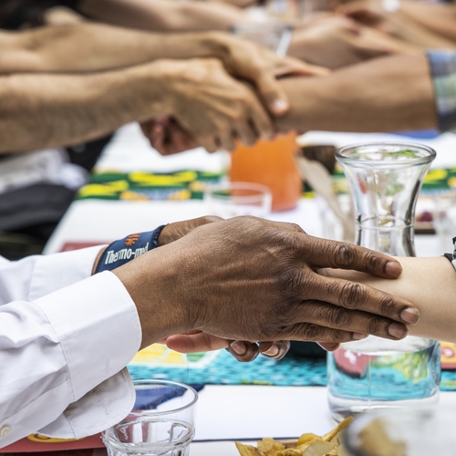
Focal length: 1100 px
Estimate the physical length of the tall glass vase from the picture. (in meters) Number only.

0.22

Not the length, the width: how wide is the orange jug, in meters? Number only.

0.11

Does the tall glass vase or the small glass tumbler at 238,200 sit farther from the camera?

small glass tumbler

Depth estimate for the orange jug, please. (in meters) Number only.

1.57

